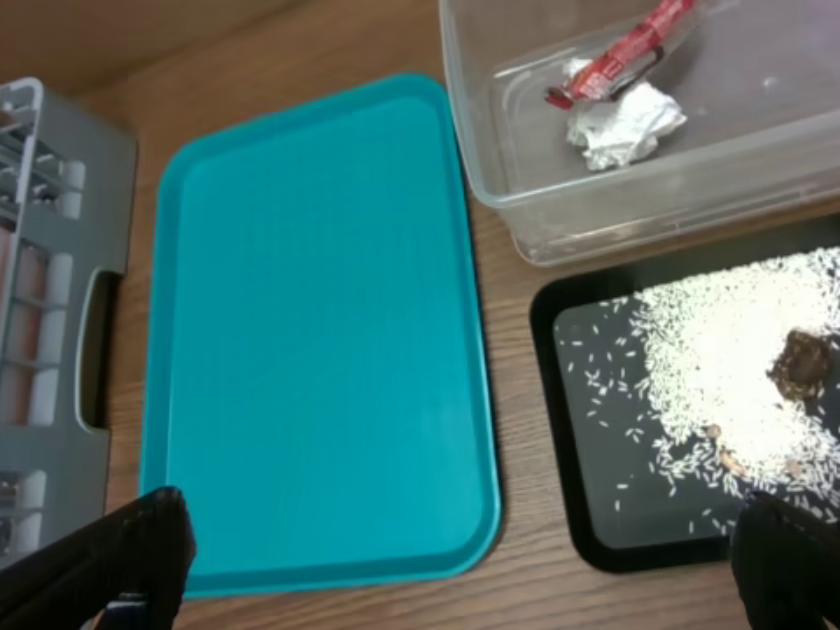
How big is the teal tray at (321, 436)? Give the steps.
Actual span ≈ 41.3 cm
Edge pixels: (281, 114), (329, 586)
Span in the image = √((329 − 281)² + (586 − 114)²) = 474 px
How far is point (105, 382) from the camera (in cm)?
52.8
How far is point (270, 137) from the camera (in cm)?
54.8
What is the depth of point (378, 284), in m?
0.469
